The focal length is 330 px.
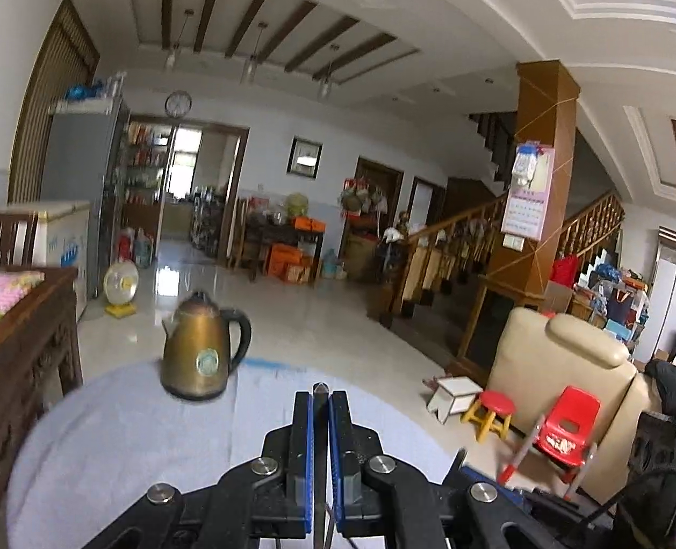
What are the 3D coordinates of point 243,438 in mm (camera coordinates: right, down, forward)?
(-181, 314, 561)

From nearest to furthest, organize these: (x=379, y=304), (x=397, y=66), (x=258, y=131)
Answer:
(x=397, y=66)
(x=379, y=304)
(x=258, y=131)

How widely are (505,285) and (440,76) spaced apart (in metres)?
2.275

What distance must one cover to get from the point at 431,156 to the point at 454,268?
2.898m

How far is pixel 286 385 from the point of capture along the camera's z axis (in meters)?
0.794

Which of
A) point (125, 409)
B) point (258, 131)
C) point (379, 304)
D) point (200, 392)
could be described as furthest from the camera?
point (258, 131)

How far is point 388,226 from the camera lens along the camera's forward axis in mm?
5720

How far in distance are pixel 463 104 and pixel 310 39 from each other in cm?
223.3

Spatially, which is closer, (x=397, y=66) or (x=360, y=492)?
(x=360, y=492)

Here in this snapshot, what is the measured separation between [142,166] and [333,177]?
2855mm

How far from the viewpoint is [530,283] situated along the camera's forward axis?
205.3 centimetres

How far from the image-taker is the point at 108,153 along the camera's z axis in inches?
83.35

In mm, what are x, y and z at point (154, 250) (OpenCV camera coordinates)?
(-2473, -395, 3992)

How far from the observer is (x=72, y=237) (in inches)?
62.84

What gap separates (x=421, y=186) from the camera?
5839 mm

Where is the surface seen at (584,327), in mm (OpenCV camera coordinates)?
(1382, 238, 1441)

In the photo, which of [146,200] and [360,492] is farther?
[146,200]

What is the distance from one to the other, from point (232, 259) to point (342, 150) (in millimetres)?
2381

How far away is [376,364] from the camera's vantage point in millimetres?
2469

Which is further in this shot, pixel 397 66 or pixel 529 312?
pixel 397 66

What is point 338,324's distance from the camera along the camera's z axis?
10.424ft

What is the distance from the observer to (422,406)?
1.958 m

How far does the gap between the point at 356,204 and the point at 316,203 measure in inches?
26.39
